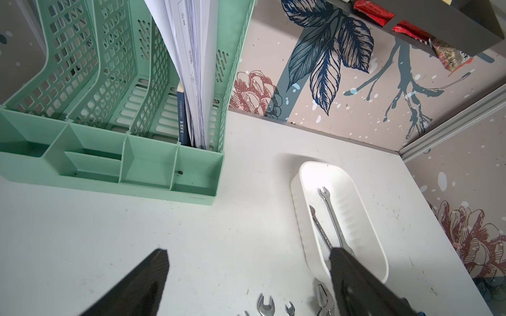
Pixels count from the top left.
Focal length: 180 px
How far does the TCP still need to travel forward to reach the level of the box at (296, 202)?
Close to 26.1 cm.
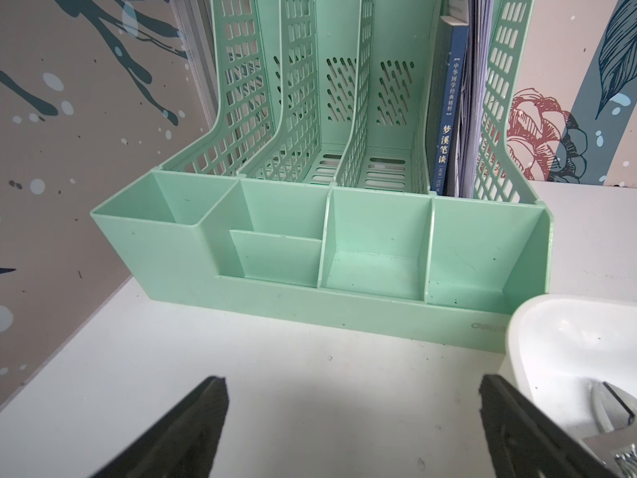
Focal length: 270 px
How far does the TCP still need to travel forward to reach the level of the blue book at (445, 124)?
Close to 13.8 cm.
